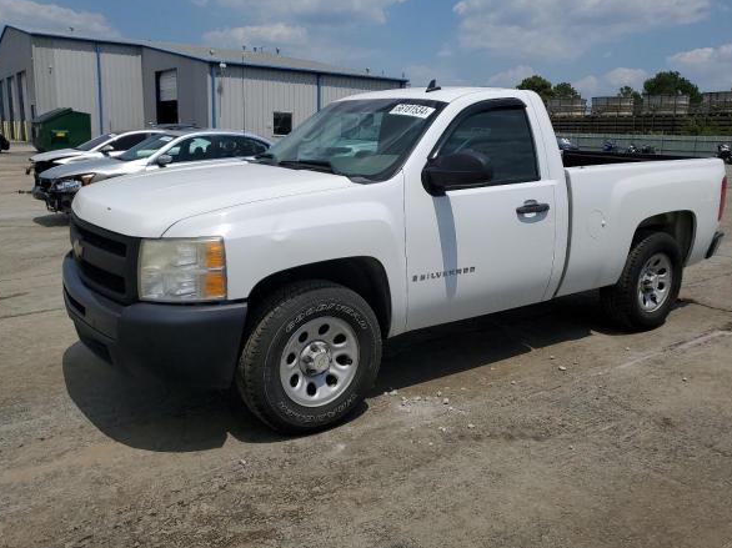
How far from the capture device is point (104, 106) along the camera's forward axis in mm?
38359

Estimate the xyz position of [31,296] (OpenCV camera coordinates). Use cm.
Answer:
(-334, 22, 694)

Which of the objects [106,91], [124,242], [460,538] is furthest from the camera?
[106,91]

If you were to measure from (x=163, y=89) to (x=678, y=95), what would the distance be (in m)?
43.1

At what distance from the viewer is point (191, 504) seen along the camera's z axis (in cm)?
326

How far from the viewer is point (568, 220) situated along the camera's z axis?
4.92 meters

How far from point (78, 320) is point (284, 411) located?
133cm

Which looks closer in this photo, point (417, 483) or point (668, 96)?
point (417, 483)

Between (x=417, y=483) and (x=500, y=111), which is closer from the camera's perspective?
(x=417, y=483)

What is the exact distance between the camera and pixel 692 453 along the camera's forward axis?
3.83 meters

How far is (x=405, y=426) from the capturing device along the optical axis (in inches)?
161

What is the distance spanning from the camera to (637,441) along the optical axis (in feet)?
13.0

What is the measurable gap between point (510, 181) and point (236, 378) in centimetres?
223

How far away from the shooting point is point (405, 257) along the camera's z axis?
13.4 ft

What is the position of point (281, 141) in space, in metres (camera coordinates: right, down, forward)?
(-0.64, -1.00, 5.22)

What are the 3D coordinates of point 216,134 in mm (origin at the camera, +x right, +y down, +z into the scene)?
(-2606, -2443, 12081)

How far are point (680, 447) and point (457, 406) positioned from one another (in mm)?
1295

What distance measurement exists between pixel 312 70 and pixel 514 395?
30.8 metres

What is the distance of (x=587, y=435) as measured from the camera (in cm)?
403

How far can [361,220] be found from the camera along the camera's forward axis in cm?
387

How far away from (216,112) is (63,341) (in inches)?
1068

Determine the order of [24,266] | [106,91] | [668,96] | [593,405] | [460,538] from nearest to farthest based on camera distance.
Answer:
[460,538] < [593,405] < [24,266] < [106,91] < [668,96]

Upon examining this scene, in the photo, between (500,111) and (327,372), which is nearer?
(327,372)
